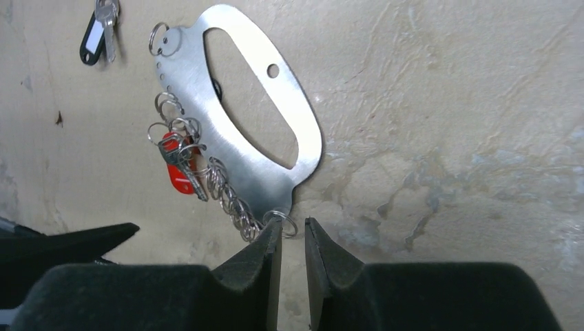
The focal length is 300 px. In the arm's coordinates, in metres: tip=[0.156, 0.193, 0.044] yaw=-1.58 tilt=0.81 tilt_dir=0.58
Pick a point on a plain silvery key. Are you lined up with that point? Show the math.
Plain silvery key: at (104, 14)
Where the gripper would land, going straight down: (322, 205)
Offset right in the picture ≈ -0.182 m
Offset up in the picture ≈ 0.132 m
Picture right, in the arm's axes = (cos(yaw), sin(yaw)) = (cos(-1.58), sin(-1.58)) = (-0.009, -1.000)
Picture up, in the arm's axes = (-sin(yaw), cos(yaw)) = (1.000, -0.009)
Move = offset right * picture right + offset up * picture up = -0.182 * (-0.009, -1.000) + 0.132 * (1.000, -0.009) = (0.134, 0.181) m
New position = tip + move = (0.156, 0.193) + (0.134, 0.181) = (0.290, 0.374) m
Length of the move = sqrt(0.134^2 + 0.181^2) = 0.225 m
Lined up (within 0.02 m)? 0.225 >= 0.02, so no
